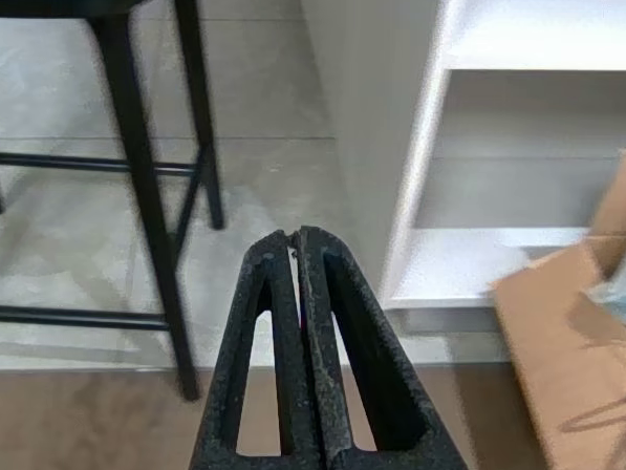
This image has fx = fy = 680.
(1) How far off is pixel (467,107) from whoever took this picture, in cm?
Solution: 111.9 centimetres
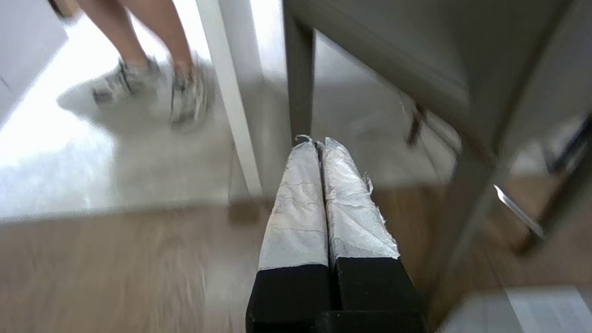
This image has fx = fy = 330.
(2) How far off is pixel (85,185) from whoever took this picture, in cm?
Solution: 101.0 centimetres
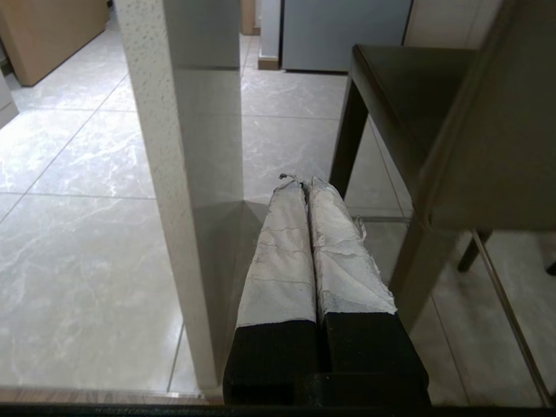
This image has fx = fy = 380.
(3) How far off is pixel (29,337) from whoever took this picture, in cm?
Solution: 79.6 centimetres
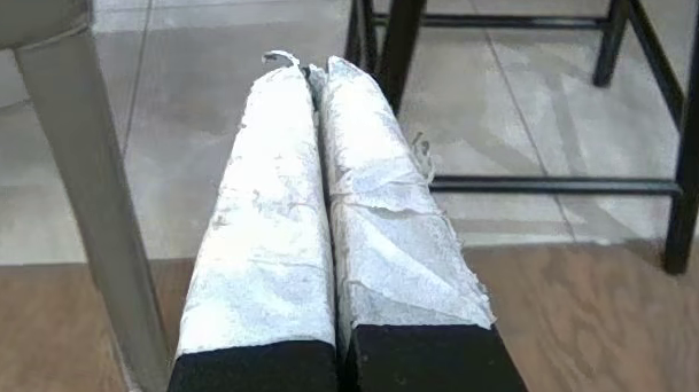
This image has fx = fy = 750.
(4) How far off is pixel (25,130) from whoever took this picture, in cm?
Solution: 110.3 centimetres
